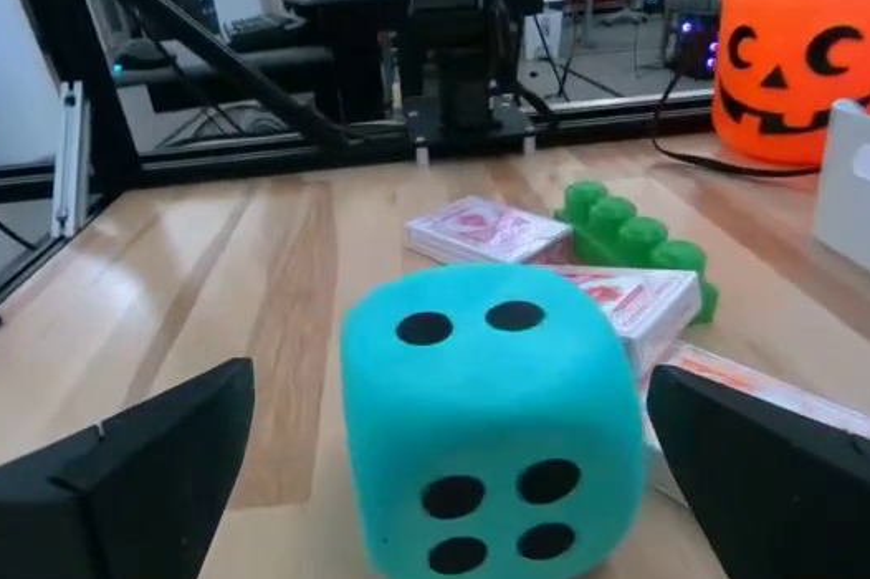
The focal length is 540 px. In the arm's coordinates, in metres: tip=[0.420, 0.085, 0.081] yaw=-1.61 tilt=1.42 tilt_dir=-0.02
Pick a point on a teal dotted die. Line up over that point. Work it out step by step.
Teal dotted die: at (493, 421)
Where the gripper would land: below the picture
Gap right in the picture: about 0.009 m
Gap up in the picture: about 0.011 m
Picture right, in the arm's axes = (cos(yaw), sin(yaw)) = (cos(-1.61), sin(-1.61)) = (-0.039, -0.999)
Picture up, in the arm's axes = (-sin(yaw), cos(yaw)) = (0.999, -0.039)
Move = gap right * picture right + gap up * picture up = 0.009 * (-0.039, -0.999) + 0.011 * (0.999, -0.039) = (0.011, -0.009) m
Goal = tip + move = (0.420, 0.085) + (0.011, -0.009) = (0.431, 0.076) m
Distance to move = sqrt(0.011^2 + (-0.009)^2) = 0.014 m
Already lined up (within 0.02 m)? 0.014 < 0.02, so yes
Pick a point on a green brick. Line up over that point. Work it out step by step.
Green brick: at (622, 239)
Where the gripper would land: below the picture
Gap right in the picture: about 0.105 m
Gap up in the picture: about 0.192 m
Picture right, in the arm's axes = (cos(yaw), sin(yaw)) = (cos(-1.61), sin(-1.61)) = (-0.039, -0.999)
Picture up, in the arm's axes = (-sin(yaw), cos(yaw)) = (0.999, -0.039)
Move = gap right * picture right + gap up * picture up = 0.105 * (-0.039, -0.999) + 0.192 * (0.999, -0.039) = (0.188, -0.112) m
Goal = tip + move = (0.420, 0.085) + (0.188, -0.112) = (0.608, -0.027) m
Distance to move = sqrt(0.188^2 + (-0.112)^2) = 0.219 m
Already lined up (within 0.02 m)? 0.219 >= 0.02, so no
